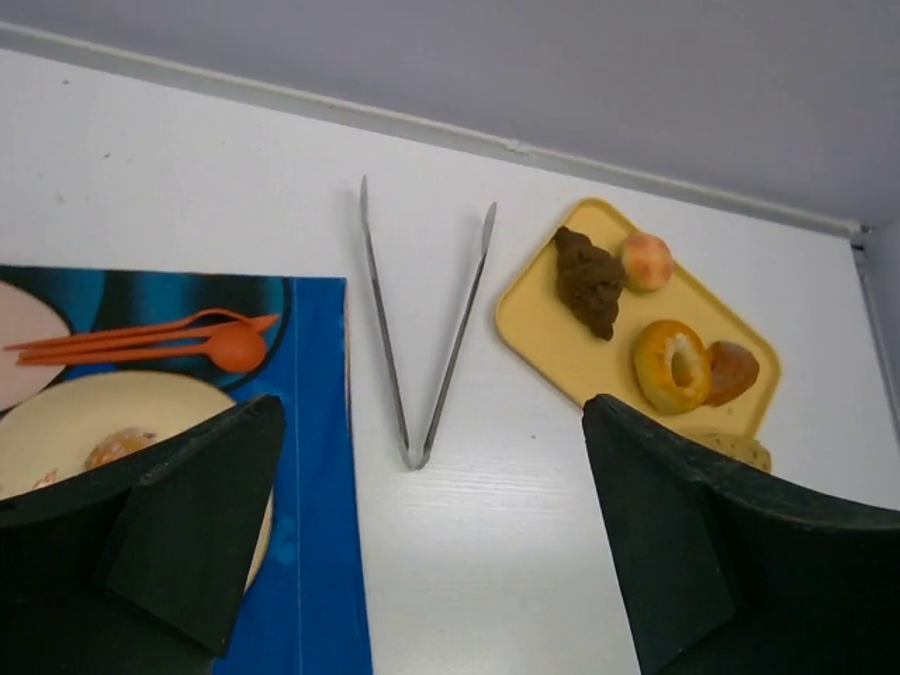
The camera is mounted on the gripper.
distance gripper fingertips→the tray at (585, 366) (centimeters)?
43.0 centimeters
is the plate at (48, 435) more right than the gripper fingers
Return a boolean.
False
With 9 centimeters more along my pointing direction, would I still be short of the plate at (48, 435)? Return a boolean.
True
